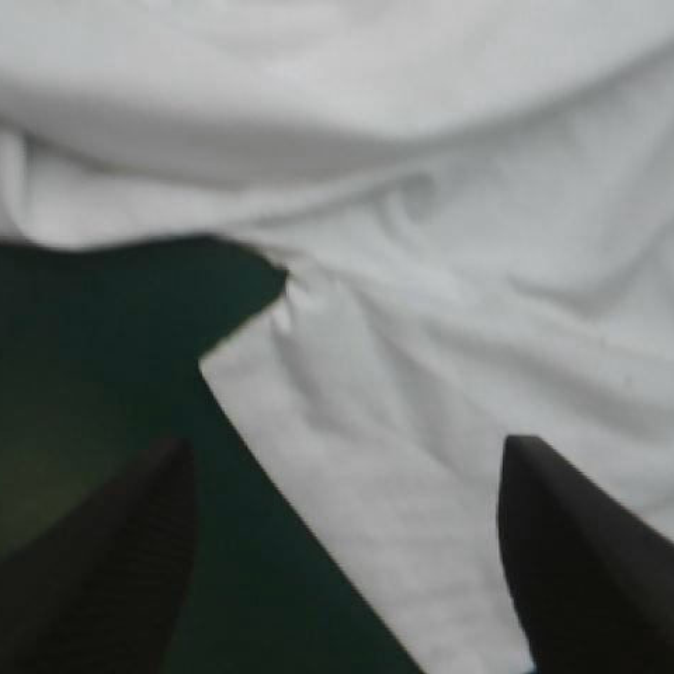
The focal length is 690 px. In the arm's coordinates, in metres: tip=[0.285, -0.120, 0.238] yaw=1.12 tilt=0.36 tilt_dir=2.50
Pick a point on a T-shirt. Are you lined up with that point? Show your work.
T-shirt: at (464, 212)
Spot straight below the gripper: (323, 380)
Error right in the picture: about 0.059 m
Error up in the picture: about 0.065 m
Picture right, in the arm's axes = (cos(yaw), sin(yaw)) = (cos(1.12), sin(1.12)) = (0.436, 0.900)
Picture up, in the arm's axes = (-sin(yaw), cos(yaw)) = (-0.900, 0.436)
Move = error right * picture right + error up * picture up = 0.059 * (0.436, 0.900) + 0.065 * (-0.900, 0.436) = (-0.033, 0.081) m
New position = tip + move = (0.285, -0.120) + (-0.033, 0.081) = (0.252, -0.039) m
Distance to move = sqrt((-0.033)^2 + 0.081^2) = 0.087 m
Lined up (within 0.02 m)? 0.087 >= 0.02, so no
